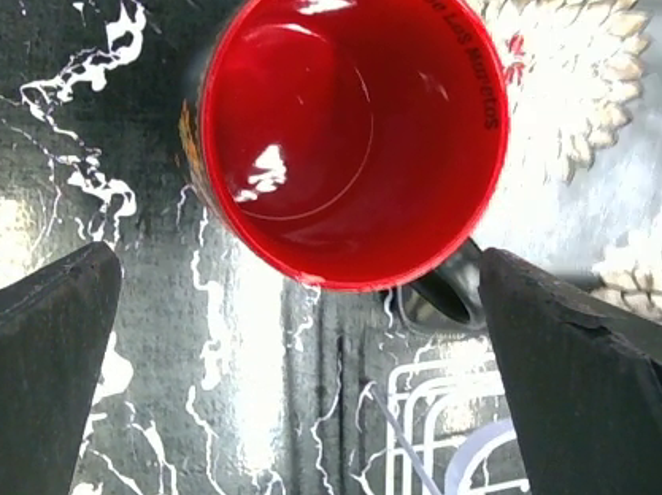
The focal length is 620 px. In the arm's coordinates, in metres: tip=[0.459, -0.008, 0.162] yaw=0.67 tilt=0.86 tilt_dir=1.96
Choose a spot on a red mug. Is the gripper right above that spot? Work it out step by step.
Red mug: pixel (345, 111)
Going straight down, the gripper lands at: (264, 238)
Offset right in the image ≈ 0.058 m
Offset up in the image ≈ 0.044 m
Image right, in the arm's axes = (cos(yaw), sin(yaw)) = (cos(0.67), sin(0.67)) = (0.784, 0.621)
Image up, in the arm's axes = (-sin(yaw), cos(yaw)) = (-0.621, 0.784)
Move = offset right × image right + offset up × image up = 0.058 × (0.784, 0.621) + 0.044 × (-0.621, 0.784) = (0.018, 0.071) m
New position = tip + move = (0.459, -0.008) + (0.018, 0.071) = (0.477, 0.063) m
Length of the move = √(0.018² + 0.071²) = 0.073 m
Lined up (within 0.02 m)? 0.073 ≥ 0.02, so no
